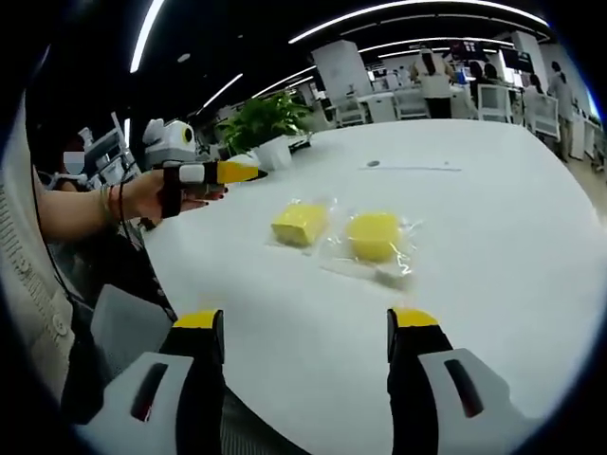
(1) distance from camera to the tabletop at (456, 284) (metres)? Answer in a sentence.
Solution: The picture puts the tabletop at (456, 284) at a depth of 0.188 m.
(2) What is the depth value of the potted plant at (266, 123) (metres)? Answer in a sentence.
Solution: The potted plant at (266, 123) has a depth from the camera of 0.710 m.
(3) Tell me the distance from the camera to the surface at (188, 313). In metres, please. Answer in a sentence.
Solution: The depth of the surface at (188, 313) is 0.320 m.
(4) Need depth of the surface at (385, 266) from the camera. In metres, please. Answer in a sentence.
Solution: The distance between the lens and the surface at (385, 266) is 0.260 m.
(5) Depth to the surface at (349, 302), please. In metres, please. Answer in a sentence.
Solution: The camera is separated from the surface at (349, 302) by 0.238 m.
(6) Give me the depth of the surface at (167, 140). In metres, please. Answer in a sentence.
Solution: The surface at (167, 140) has a depth from the camera of 0.214 m.
